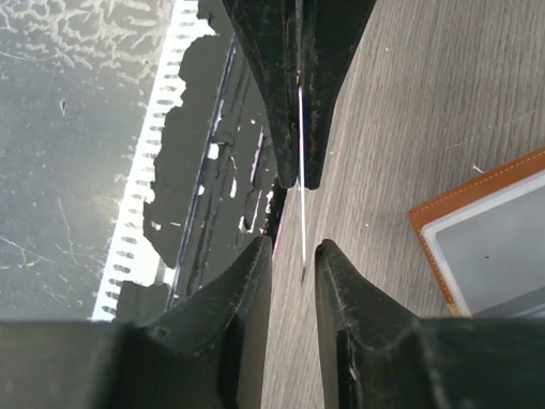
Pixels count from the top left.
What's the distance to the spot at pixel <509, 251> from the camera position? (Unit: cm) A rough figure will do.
About 23 cm.
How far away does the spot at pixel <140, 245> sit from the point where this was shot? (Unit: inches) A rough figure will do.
About 14 in.
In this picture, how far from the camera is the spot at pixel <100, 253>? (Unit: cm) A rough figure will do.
About 37 cm.
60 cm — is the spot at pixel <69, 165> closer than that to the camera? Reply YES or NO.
YES.
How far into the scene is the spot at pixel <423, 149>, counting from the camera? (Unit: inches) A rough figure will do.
About 11 in.
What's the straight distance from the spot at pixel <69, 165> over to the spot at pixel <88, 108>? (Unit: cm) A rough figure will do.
About 5 cm.
